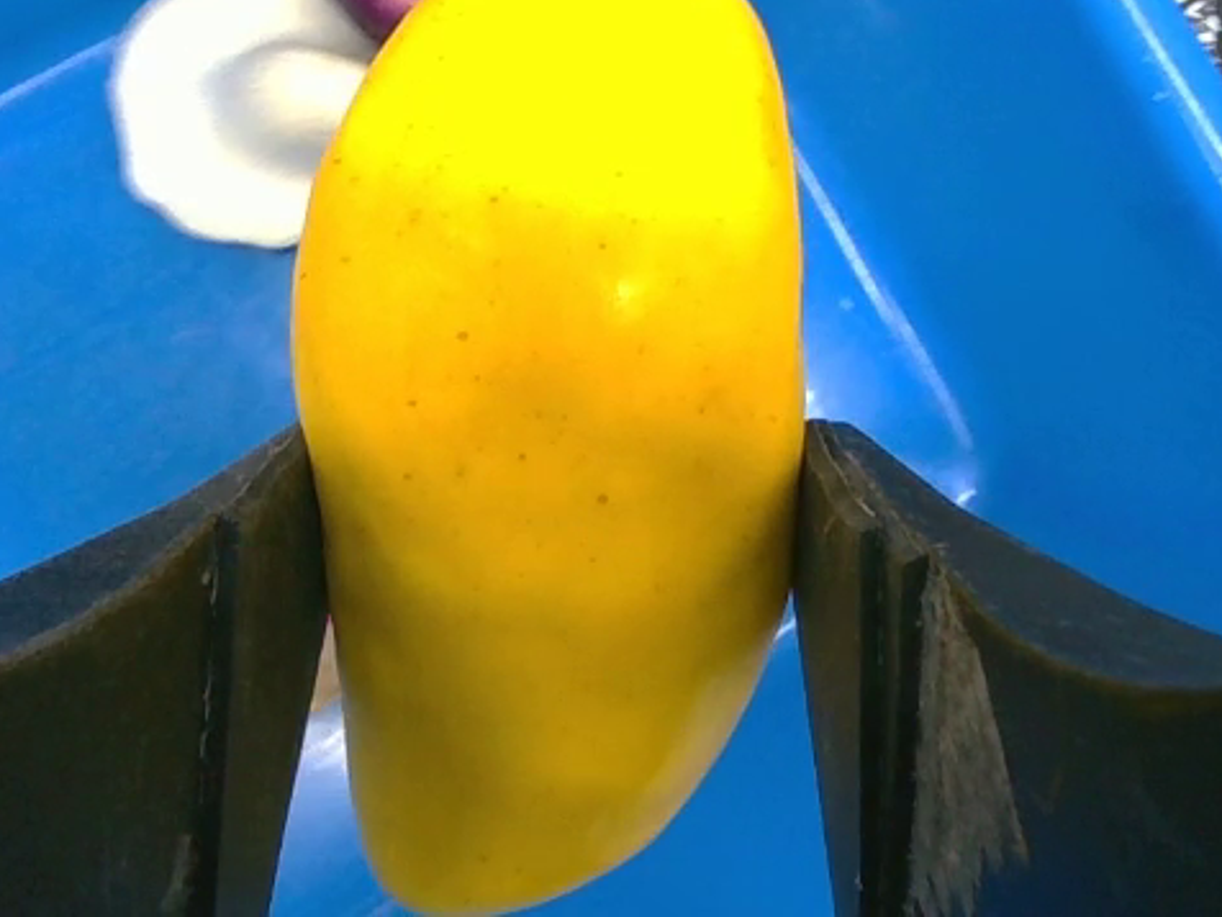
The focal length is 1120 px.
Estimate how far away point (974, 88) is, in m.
0.252
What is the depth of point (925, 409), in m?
0.324
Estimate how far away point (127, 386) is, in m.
0.295
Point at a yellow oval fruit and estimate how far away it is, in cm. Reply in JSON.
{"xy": [550, 250], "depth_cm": 10.9}
